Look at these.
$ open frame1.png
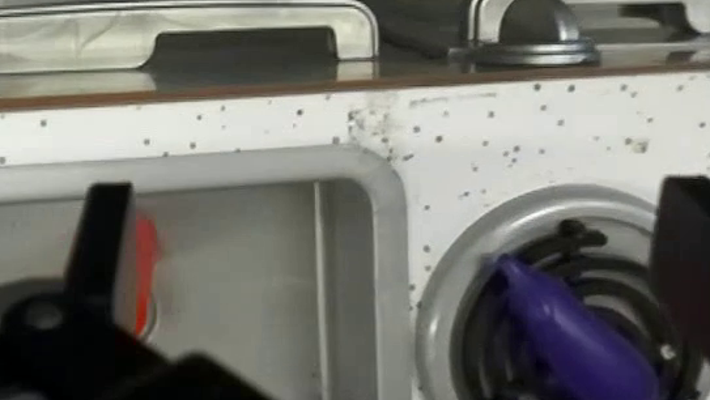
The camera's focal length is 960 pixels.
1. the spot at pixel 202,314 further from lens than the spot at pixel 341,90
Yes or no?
Yes.
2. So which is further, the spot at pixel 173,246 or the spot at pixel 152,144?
The spot at pixel 173,246.
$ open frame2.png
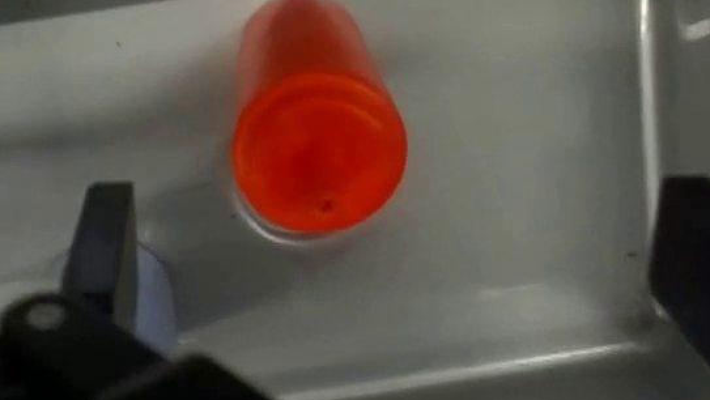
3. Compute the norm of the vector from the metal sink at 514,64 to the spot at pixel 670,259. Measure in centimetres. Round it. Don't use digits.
Twelve centimetres.
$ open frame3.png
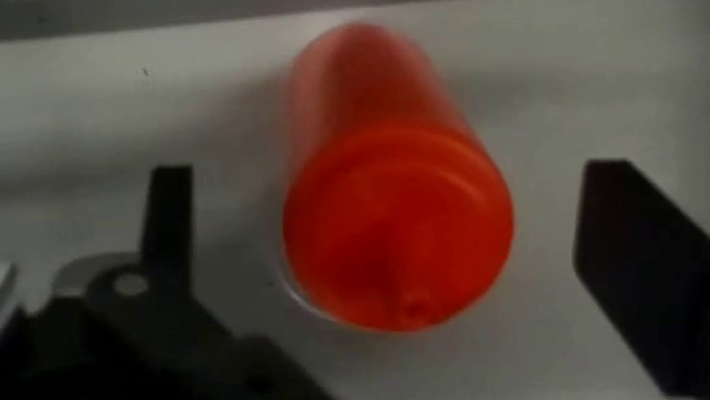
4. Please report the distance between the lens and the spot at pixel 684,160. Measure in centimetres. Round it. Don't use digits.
Twenty-four centimetres.
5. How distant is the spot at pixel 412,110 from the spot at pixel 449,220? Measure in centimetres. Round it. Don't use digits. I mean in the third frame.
Two centimetres.
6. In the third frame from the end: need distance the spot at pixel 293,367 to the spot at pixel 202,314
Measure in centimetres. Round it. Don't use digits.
Five centimetres.
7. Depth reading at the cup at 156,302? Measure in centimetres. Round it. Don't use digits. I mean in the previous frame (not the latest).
Twenty-seven centimetres.
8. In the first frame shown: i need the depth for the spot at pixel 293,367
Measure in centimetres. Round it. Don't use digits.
Forty-nine centimetres.
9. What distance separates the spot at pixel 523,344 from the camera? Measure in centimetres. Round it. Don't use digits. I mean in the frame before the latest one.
Thirty centimetres.
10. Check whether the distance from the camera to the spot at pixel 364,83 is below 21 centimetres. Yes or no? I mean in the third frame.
Yes.
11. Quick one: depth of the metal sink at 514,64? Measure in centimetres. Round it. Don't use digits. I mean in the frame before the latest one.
Twenty-eight centimetres.
